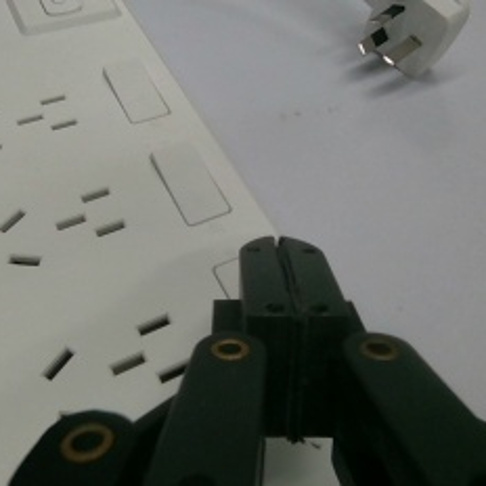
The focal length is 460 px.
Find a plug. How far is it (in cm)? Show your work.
Location: (413, 26)
Edge pixels: (365, 38), (453, 38)
Apparent size = 453 - 365 = 88 px
Real size ≈ 3.6 cm
Depth = focal length · real size / apparent size = 460 · 3.6 / 88 = 18.8 cm
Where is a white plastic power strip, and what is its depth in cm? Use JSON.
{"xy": [95, 214], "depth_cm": 12.6}
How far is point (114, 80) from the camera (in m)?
0.156
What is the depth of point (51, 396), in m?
0.099
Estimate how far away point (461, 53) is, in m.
0.224
